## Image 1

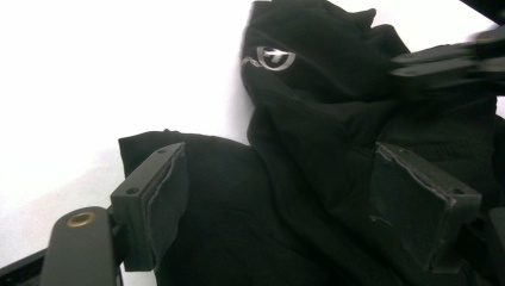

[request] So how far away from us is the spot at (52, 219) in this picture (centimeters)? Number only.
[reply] 11.9
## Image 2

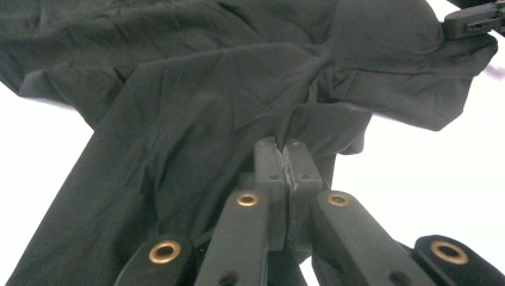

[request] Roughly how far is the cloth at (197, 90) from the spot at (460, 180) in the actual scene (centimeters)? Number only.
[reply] 22.4
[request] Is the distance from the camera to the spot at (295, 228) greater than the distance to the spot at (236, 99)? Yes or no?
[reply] No
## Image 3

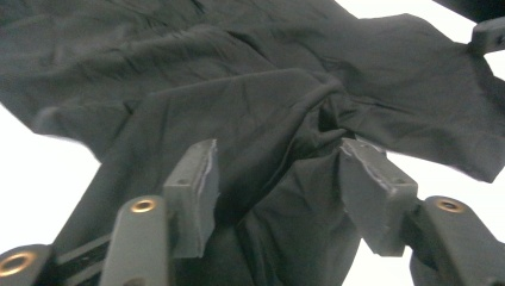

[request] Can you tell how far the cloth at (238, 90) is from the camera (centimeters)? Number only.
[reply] 17.5
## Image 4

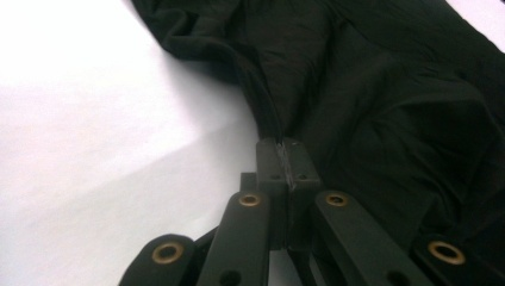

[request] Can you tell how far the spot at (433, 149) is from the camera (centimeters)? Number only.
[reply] 16.8
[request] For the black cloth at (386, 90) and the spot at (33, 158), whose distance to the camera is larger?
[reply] black cloth at (386, 90)
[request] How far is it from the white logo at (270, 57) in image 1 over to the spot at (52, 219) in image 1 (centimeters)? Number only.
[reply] 16.3
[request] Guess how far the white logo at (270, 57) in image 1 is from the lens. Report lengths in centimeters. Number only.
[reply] 19.2
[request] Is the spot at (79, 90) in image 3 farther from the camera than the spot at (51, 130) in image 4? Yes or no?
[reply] Yes
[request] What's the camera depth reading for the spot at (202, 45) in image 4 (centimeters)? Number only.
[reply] 13.8
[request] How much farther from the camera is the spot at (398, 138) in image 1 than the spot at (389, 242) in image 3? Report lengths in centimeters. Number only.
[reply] 11.7
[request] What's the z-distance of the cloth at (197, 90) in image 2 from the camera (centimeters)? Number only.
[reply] 17.0
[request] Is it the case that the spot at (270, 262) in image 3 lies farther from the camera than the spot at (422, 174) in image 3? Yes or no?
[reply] No
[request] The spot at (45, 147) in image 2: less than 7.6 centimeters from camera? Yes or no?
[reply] No
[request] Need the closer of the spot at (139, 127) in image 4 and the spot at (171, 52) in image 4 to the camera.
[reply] spot at (139, 127) in image 4
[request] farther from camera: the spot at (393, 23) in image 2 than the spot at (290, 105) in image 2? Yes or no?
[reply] Yes
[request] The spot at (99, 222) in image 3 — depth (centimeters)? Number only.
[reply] 11.3
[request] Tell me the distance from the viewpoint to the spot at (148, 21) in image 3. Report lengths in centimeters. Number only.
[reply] 20.6
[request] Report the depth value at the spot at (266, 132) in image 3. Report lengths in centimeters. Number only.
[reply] 16.5
